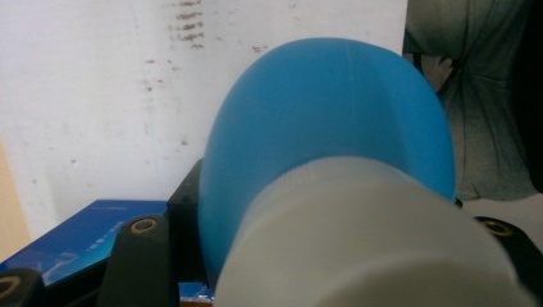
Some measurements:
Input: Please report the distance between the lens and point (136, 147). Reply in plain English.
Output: Somewhere near 35.5 cm.
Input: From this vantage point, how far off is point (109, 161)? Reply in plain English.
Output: Somewhere near 36.3 cm.
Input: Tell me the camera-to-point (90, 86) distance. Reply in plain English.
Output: Looks like 33.6 cm.
